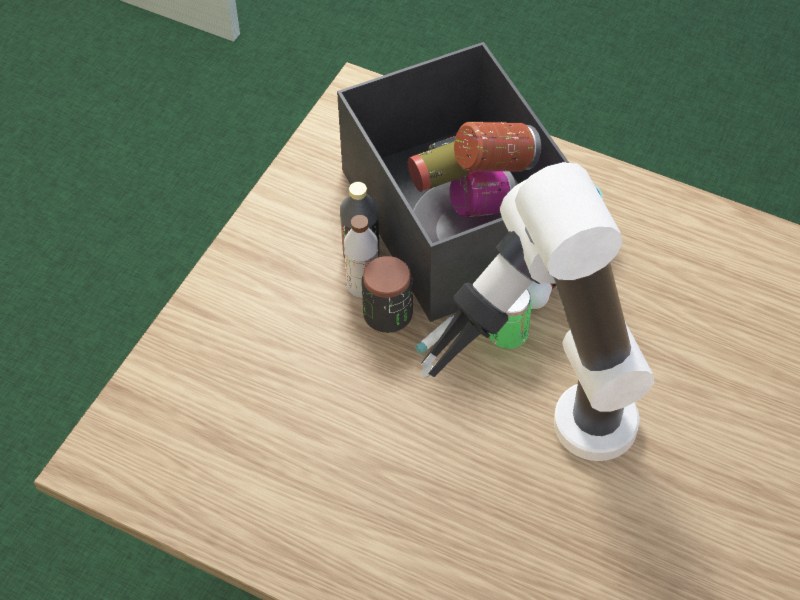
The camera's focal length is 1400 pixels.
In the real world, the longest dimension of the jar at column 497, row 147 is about 0.15m.
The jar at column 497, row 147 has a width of 0.08m.
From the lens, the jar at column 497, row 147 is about 2.45m away.
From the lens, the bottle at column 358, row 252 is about 2.46m away.
